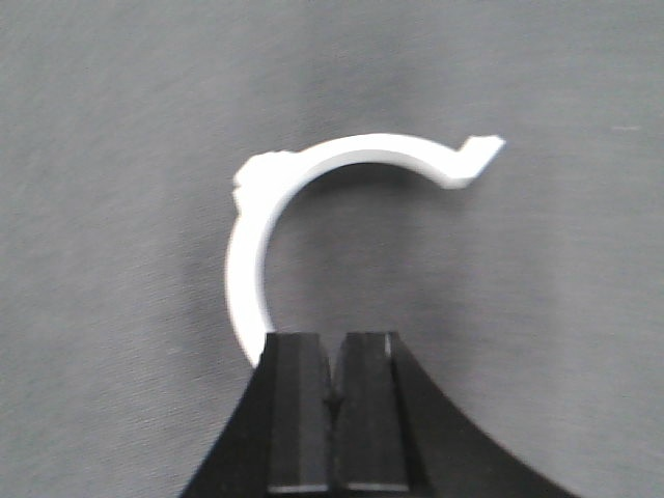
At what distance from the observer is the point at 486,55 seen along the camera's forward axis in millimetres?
240

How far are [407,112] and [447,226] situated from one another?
56 millimetres

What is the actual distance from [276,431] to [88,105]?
22.7 centimetres

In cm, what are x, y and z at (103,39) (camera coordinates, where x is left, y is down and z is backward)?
(11.3, -9.6, -25.7)

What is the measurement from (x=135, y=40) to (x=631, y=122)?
0.236 metres

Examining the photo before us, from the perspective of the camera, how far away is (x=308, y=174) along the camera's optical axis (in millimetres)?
225

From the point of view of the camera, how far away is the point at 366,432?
0.078 metres

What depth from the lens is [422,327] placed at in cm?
22.7

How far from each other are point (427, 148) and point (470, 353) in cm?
9.0

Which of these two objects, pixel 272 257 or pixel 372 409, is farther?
pixel 272 257

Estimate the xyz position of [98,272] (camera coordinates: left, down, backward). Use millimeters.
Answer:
(110, 19, -243)

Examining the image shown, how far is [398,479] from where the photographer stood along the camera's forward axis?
70mm

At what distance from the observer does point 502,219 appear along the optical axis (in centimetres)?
22.9

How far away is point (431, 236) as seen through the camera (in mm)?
231

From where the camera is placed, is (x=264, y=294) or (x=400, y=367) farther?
(x=264, y=294)

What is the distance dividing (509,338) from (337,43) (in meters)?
0.157

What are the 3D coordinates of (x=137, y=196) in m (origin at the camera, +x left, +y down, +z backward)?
(0.092, -0.017, -0.246)

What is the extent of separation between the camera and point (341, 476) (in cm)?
6.9

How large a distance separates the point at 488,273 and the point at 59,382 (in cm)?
20.1

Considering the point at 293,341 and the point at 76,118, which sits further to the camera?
the point at 76,118

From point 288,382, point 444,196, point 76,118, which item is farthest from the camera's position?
point 76,118

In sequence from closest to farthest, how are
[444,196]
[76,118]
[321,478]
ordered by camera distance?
[321,478]
[444,196]
[76,118]

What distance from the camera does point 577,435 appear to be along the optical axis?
21.5 centimetres
